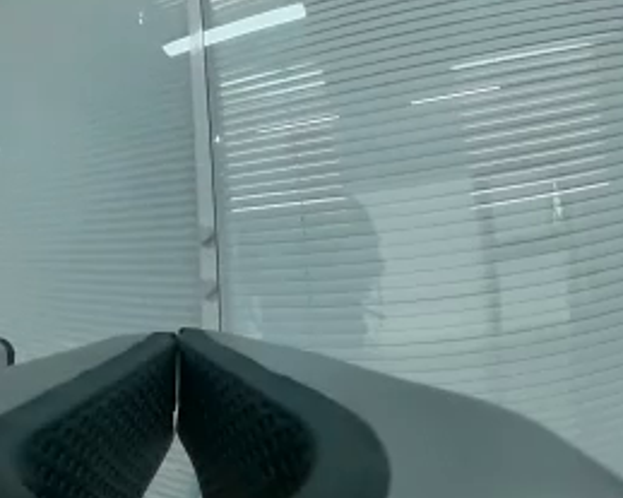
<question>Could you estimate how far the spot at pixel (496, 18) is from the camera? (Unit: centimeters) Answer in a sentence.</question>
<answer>The spot at pixel (496, 18) is at a depth of 61 cm.</answer>
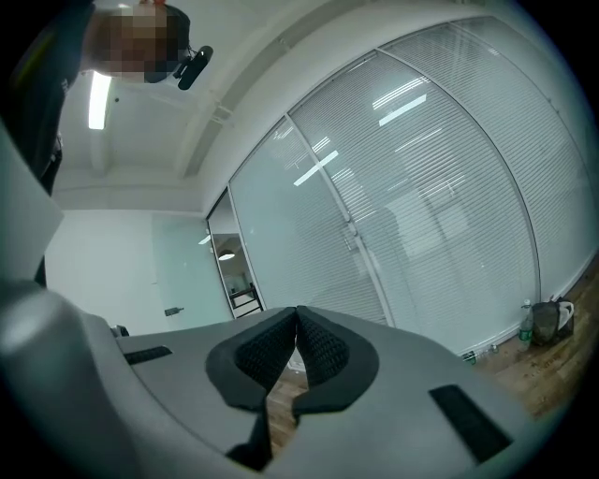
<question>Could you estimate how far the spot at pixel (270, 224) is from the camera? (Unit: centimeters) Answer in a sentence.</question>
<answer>The spot at pixel (270, 224) is at a depth of 134 cm.</answer>
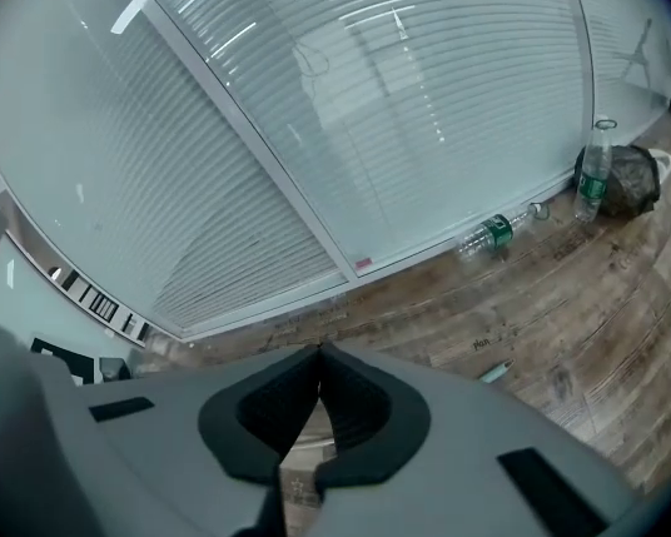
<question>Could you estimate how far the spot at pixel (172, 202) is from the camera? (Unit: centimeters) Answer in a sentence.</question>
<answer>The spot at pixel (172, 202) is at a depth of 37 cm.</answer>
